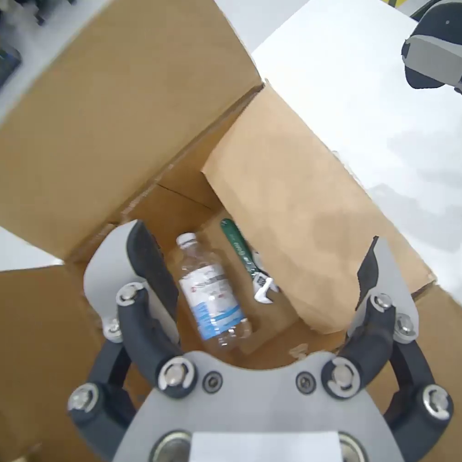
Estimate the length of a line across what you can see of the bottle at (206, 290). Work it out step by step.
Actual span ~ 6.4 cm
Opposite edges: (187, 300), (227, 281)
Apparent span = sqrt((227 - 187)**2 + (300 - 281)**2) = 44 px
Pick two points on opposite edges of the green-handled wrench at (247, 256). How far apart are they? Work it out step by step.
Actual span ~ 15.2 cm
Opposite edges: (228, 219), (270, 302)
Apparent span = sqrt((270 - 228)**2 + (302 - 219)**2) = 93 px
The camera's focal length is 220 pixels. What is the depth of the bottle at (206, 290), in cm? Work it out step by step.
Distance from the camera = focal length * actual span / apparent span = 220 * 6.4 / 44 = 32.0 cm
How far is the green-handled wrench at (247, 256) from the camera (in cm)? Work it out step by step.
Distance from the camera = focal length * actual span / apparent span = 220 * 15.2 / 93 = 36.0 cm
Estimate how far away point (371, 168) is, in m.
0.337
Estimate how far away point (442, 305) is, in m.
0.155
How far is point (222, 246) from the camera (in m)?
0.373
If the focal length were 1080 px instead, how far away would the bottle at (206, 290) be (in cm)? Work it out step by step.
Distance from the camera = focal length * actual span / apparent span = 1080 * 6.4 / 44 = 157.1 cm
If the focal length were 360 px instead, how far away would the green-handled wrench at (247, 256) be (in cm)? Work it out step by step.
Distance from the camera = focal length * actual span / apparent span = 360 * 15.2 / 93 = 58.8 cm
